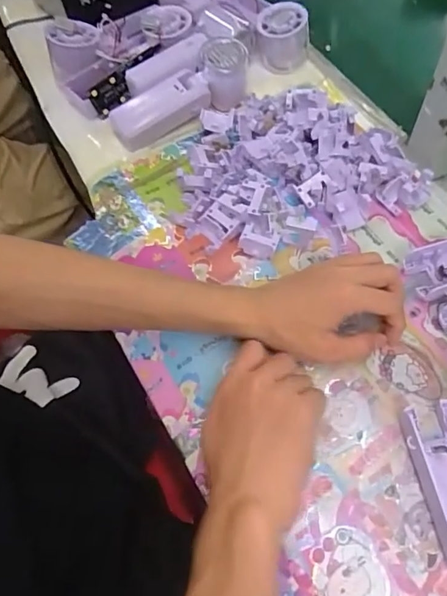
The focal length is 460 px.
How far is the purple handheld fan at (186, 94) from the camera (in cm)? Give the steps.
Edge pixels: (122, 144), (248, 53)
Actual span ≈ 17.5 cm
Span in the image = sqrt((248 - 122)^2 + (144 - 53)^2) = 155 px
Distance from the camera = focal length * actual span / span in the image = 460 * 17.5 / 155 = 51.9 cm
